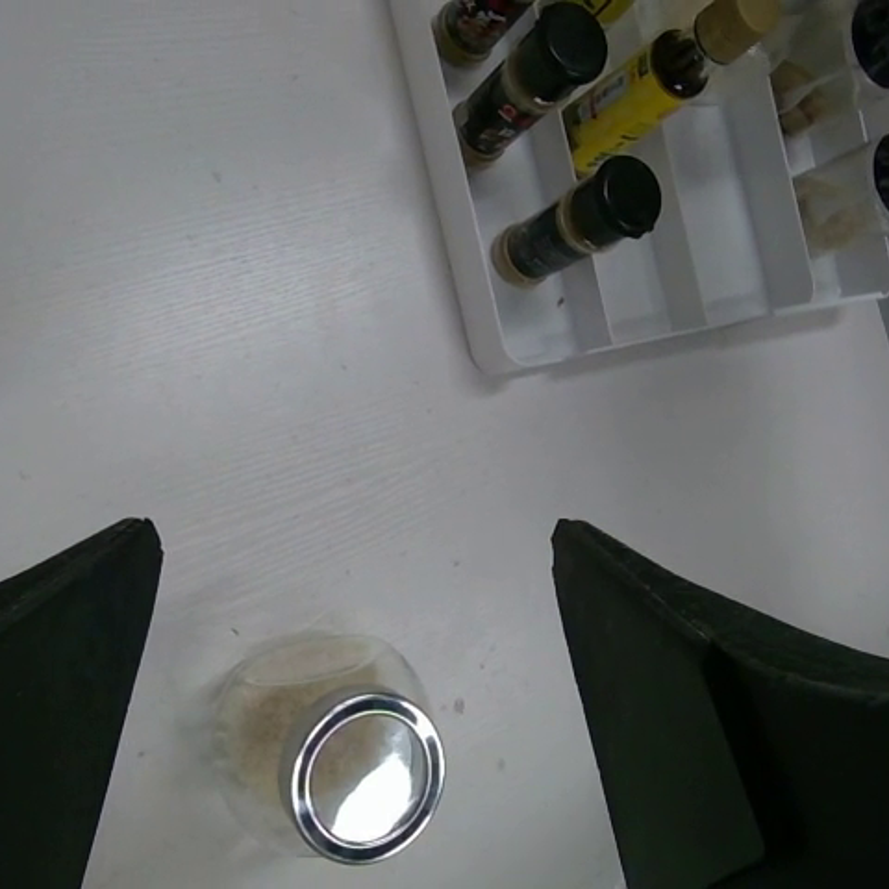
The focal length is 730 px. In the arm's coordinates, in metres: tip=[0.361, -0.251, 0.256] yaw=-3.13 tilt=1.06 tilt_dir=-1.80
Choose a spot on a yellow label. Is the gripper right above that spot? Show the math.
Yellow label: at (626, 106)
Going straight down, the gripper lands at: (194, 540)
Error right in the picture ≈ 0.215 m
Error up in the picture ≈ 0.236 m
Picture right, in the arm's axes = (cos(yaw), sin(yaw)) = (cos(-3.13), sin(-3.13)) = (-1.000, -0.012)
Picture up, in the arm's axes = (-sin(yaw), cos(yaw)) = (0.012, -1.000)
Move = error right × picture right + error up × picture up = 0.215 × (-1.000, -0.012) + 0.236 × (0.012, -1.000) = (-0.212, -0.239) m
Target = tip + move = (0.361, -0.251) + (-0.212, -0.239) = (0.149, -0.490) m
Distance to move = √((-0.212)² + (-0.239)²) = 0.319 m
Lined up (within 0.02 m)? 0.319 ≥ 0.02, so no
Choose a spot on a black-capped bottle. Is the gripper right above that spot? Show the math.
Black-capped bottle: at (613, 204)
Going straight down, the gripper lands at: (194, 540)
Error right in the picture ≈ 0.182 m
Error up in the picture ≈ 0.162 m
Picture right, in the arm's axes = (cos(yaw), sin(yaw)) = (cos(-3.13), sin(-3.13)) = (-1.000, -0.012)
Picture up, in the arm's axes = (-sin(yaw), cos(yaw)) = (0.012, -1.000)
Move = error right × picture right + error up × picture up = 0.182 × (-1.000, -0.012) + 0.162 × (0.012, -1.000) = (-0.180, -0.164) m
Target = tip + move = (0.361, -0.251) + (-0.180, -0.164) = (0.181, -0.415) m
Distance to move = √((-0.180)² + (-0.164)²) = 0.244 m
Lined up (within 0.02 m)? 0.244 ≥ 0.02, so no
